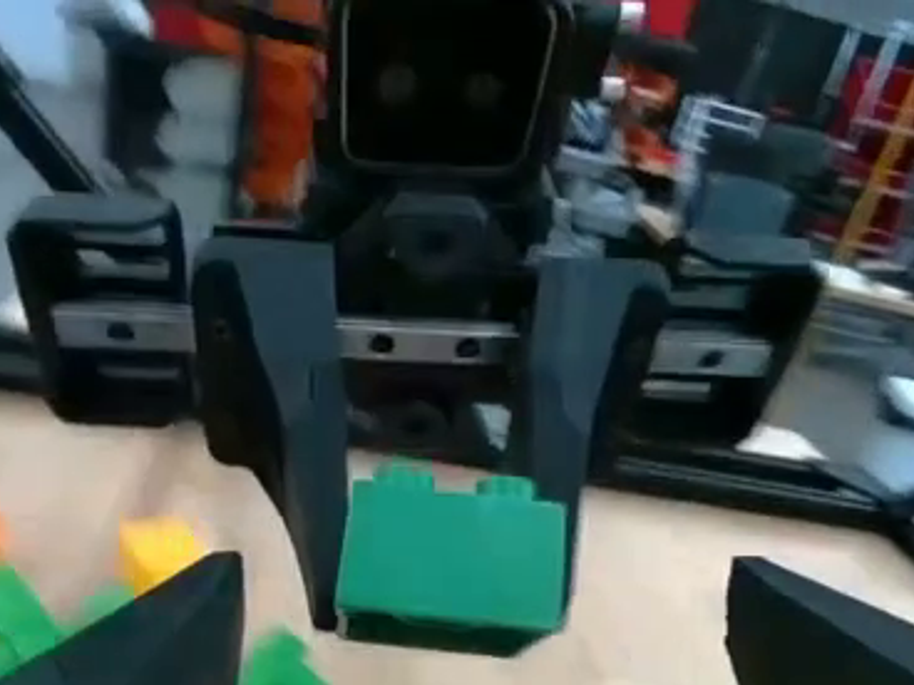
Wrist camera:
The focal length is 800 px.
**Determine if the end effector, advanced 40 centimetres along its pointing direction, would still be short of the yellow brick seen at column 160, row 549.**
No.

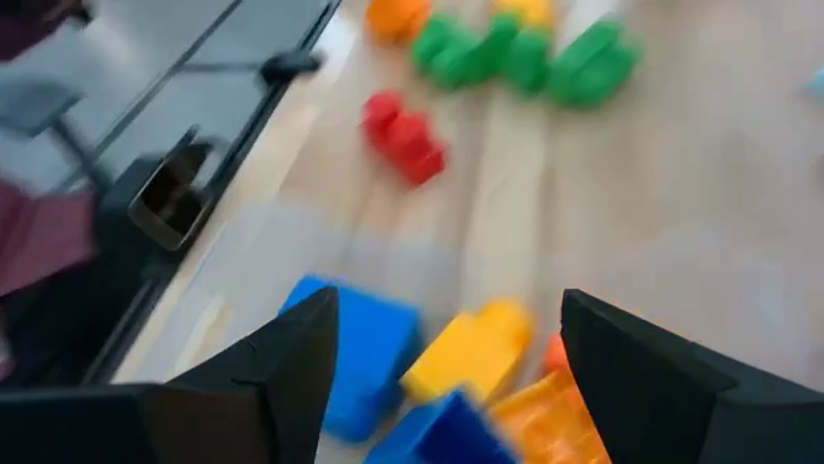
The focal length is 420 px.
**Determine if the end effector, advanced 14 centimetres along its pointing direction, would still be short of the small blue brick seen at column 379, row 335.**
No.

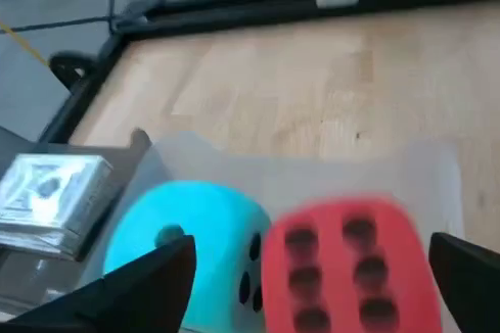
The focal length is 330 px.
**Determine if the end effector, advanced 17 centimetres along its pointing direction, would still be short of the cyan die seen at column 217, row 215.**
No.

